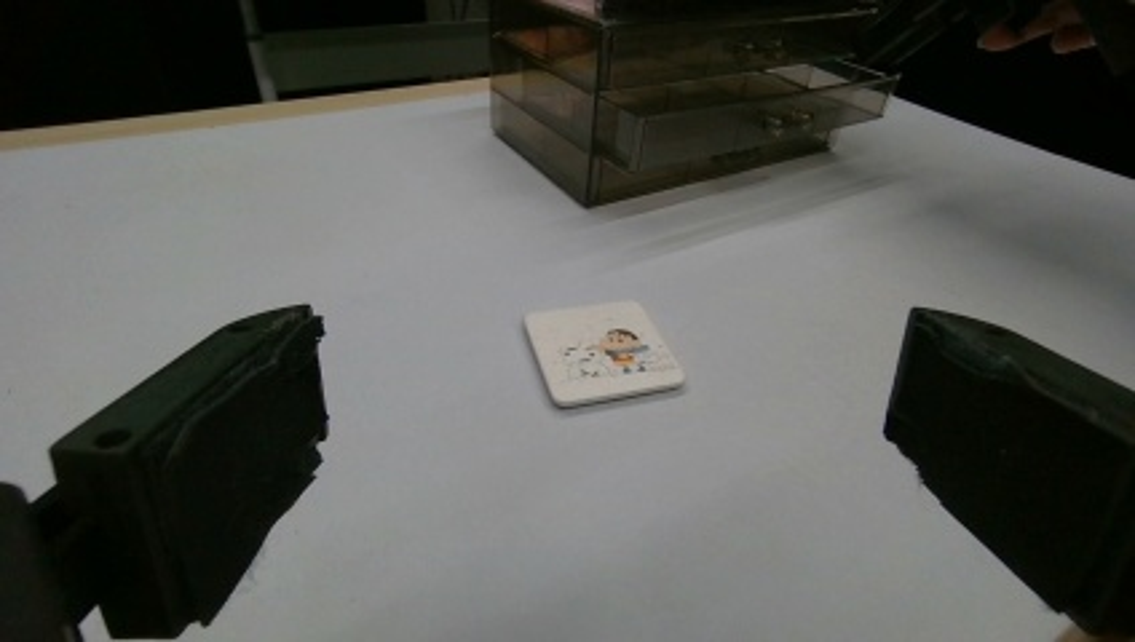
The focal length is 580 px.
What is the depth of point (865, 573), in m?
0.185
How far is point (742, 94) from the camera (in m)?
0.376
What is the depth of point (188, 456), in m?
0.064
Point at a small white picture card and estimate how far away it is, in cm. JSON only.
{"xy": [603, 357], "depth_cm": 24.8}
